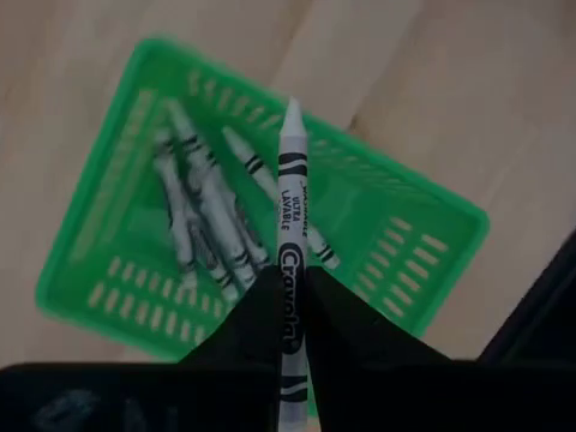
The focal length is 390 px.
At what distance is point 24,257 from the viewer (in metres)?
0.189

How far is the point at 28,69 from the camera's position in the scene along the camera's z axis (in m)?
0.169

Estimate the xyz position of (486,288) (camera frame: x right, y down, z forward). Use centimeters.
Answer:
(11.8, 4.3, 24.0)

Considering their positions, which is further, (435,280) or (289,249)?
(435,280)

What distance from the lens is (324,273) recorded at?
10.0 centimetres

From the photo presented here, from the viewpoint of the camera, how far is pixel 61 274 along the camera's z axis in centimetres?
14.2

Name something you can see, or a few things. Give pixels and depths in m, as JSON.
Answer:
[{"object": "green tray", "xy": [120, 235], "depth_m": 0.185}, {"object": "silvery-grey crayon", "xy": [289, 205], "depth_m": 0.103}]

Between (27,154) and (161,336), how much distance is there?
110mm

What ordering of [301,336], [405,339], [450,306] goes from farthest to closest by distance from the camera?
1. [450,306]
2. [301,336]
3. [405,339]

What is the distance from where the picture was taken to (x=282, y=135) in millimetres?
110

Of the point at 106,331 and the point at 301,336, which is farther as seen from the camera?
the point at 106,331

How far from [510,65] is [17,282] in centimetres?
28.0

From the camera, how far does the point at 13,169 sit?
178mm

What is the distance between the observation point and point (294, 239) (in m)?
0.101

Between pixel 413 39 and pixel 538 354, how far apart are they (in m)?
0.203

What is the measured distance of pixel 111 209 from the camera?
17.3cm

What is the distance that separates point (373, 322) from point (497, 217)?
0.188 meters

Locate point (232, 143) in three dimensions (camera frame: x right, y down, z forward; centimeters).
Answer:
(-2.7, -3.5, 18.8)
